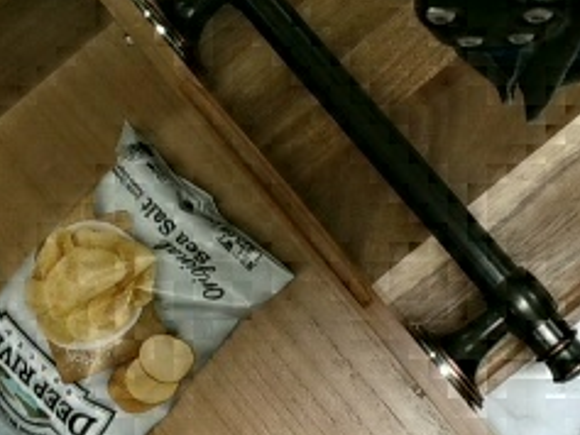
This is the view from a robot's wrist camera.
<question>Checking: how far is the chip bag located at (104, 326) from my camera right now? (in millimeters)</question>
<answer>392 millimeters</answer>
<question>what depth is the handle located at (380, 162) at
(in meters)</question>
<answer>0.378 meters</answer>
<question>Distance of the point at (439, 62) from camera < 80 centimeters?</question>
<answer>Yep</answer>
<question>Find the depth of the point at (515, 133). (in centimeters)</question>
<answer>43.1 centimeters</answer>
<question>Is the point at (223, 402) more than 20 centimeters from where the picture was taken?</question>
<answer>Yep</answer>
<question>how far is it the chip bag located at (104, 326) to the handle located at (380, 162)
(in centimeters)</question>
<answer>16.2 centimeters</answer>
